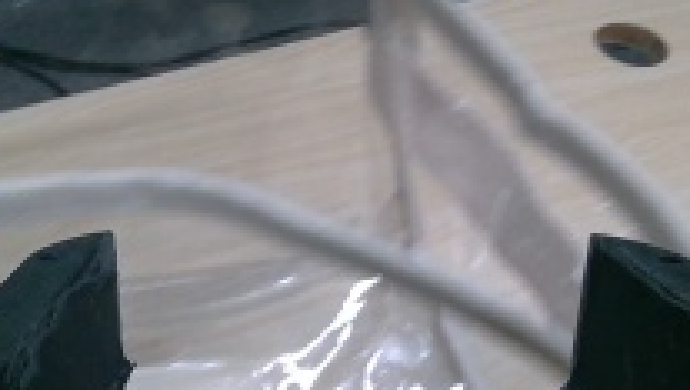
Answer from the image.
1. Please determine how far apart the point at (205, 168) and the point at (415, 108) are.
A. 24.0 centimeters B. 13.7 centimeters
B
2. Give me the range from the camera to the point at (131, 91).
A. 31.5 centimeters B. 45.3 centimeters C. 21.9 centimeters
B
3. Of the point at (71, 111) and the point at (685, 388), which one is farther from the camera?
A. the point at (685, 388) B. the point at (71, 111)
B
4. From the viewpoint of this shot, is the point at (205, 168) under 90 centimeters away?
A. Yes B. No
A
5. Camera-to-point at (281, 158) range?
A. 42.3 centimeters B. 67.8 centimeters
A
